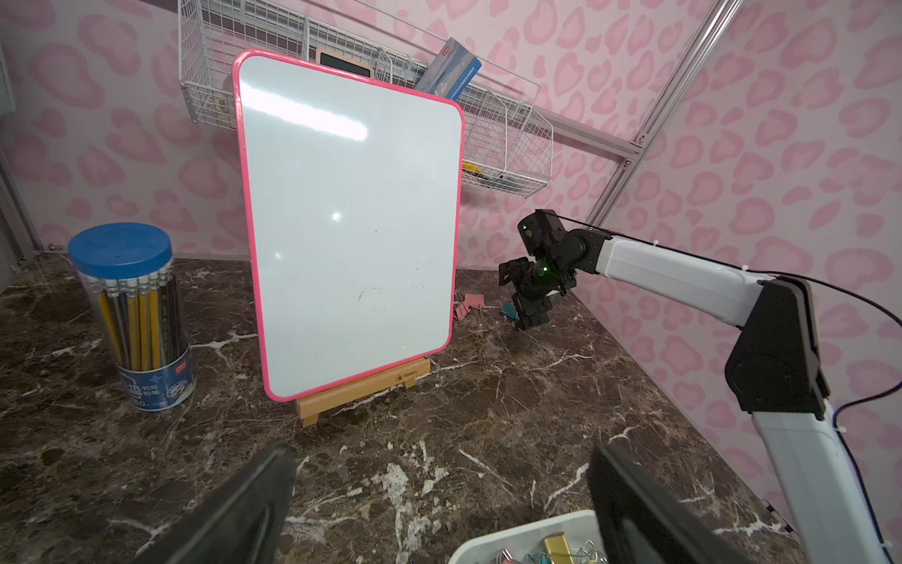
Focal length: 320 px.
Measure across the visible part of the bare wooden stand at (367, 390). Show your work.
Real span ≈ 18.5 cm
Endpoints: (298, 414), (430, 369)
Span in pixels = √((430 − 298)² + (414 − 369)²) = 139 px
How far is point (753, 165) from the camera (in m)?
0.623
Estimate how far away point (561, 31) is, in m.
0.591
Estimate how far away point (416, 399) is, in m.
0.495
